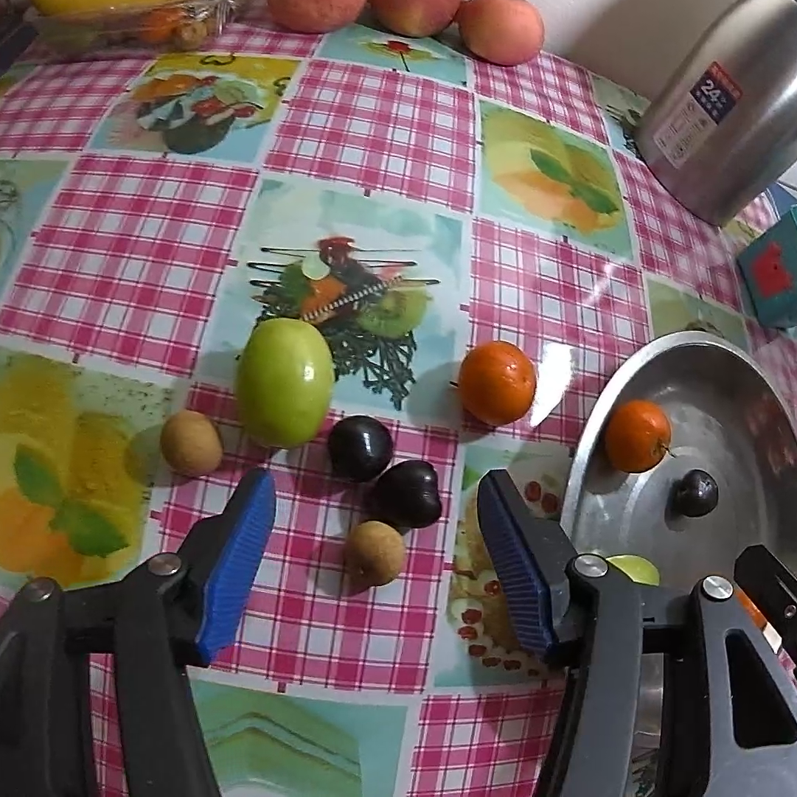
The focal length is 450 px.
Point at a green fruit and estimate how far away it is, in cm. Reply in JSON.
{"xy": [284, 383], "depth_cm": 16.1}
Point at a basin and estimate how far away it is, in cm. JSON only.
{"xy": [755, 398], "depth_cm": 21.6}
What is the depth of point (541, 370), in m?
0.219
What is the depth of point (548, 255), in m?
0.246
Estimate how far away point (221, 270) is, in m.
0.210
